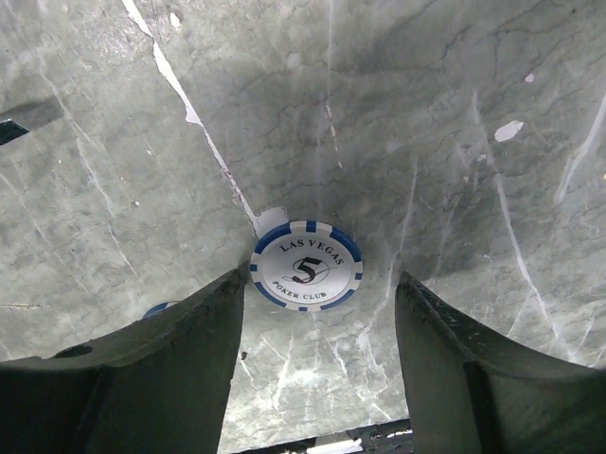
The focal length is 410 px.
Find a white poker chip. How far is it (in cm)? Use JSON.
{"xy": [308, 257], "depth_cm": 14.3}
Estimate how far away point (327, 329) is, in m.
0.17
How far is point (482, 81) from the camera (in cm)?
11.3
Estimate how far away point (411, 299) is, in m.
0.12
